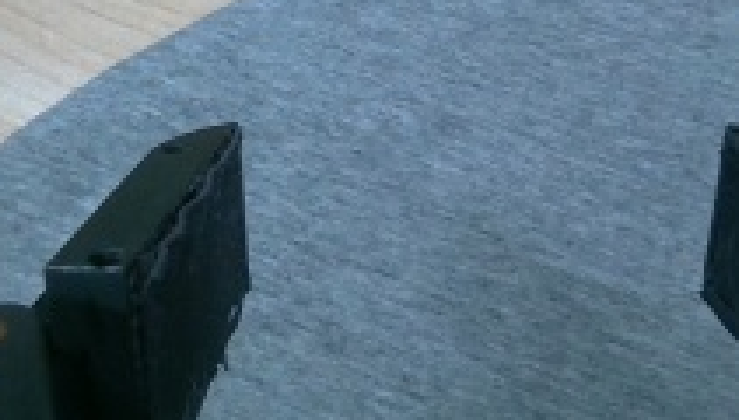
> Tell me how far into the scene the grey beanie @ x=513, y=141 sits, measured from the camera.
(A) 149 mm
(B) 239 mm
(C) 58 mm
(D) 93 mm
(A)
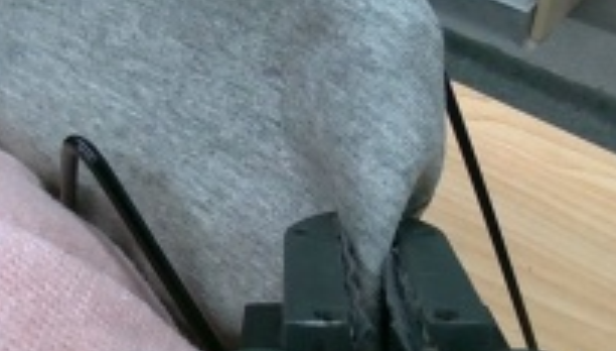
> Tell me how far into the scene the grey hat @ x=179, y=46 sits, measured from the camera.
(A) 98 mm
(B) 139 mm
(B)
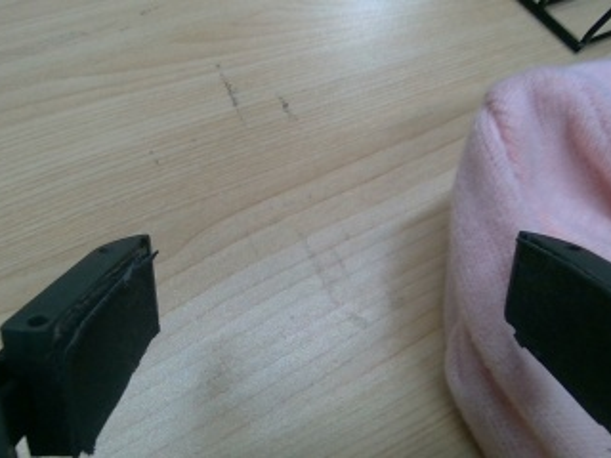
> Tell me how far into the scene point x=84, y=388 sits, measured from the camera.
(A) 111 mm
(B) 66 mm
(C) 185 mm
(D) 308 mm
(B)
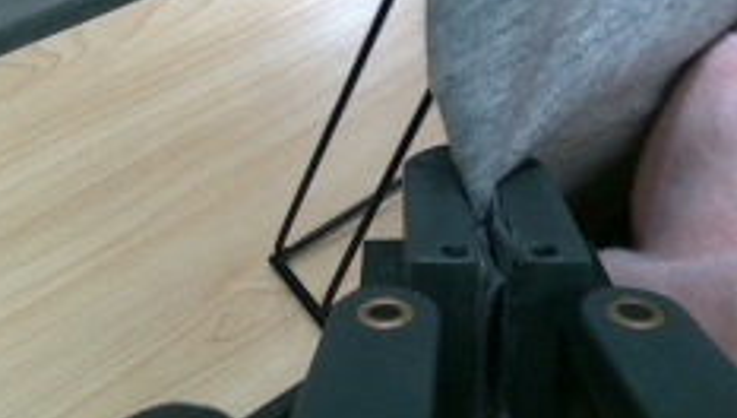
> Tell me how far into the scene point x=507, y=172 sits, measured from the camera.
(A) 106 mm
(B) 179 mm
(A)
